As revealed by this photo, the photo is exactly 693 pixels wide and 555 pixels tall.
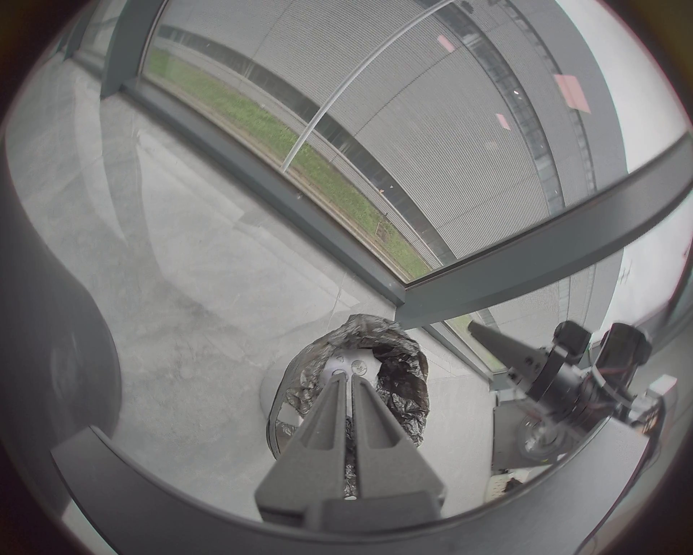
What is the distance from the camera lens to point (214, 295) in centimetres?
33.7

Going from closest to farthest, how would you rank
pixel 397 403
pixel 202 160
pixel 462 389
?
pixel 397 403 → pixel 202 160 → pixel 462 389

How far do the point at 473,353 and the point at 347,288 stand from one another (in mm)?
1105

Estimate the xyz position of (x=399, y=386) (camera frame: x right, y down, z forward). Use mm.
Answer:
(86, 178, 276)

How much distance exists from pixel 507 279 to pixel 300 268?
0.572m

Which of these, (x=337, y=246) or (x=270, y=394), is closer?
(x=270, y=394)

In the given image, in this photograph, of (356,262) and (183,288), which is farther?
(356,262)

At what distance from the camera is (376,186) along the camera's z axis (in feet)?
1.586

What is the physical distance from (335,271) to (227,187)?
0.397 m

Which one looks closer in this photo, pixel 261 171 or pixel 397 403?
pixel 397 403

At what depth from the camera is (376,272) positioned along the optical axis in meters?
0.636

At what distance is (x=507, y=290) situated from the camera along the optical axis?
40.3 cm

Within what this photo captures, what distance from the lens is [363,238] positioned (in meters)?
0.627

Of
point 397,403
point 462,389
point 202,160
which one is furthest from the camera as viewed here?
point 462,389

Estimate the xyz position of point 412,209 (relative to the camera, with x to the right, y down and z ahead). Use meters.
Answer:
(0.192, -0.199, 0.511)

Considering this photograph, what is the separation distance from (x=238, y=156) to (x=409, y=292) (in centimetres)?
70.7

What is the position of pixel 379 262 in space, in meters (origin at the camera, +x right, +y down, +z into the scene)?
(0.118, -0.053, 0.656)

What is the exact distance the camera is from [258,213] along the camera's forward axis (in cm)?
46.5

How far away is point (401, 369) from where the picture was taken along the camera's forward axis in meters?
0.274

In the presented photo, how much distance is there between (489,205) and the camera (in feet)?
1.450

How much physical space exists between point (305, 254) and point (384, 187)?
0.955 ft

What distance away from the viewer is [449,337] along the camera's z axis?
0.885 metres

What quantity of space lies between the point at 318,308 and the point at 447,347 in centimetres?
80.5
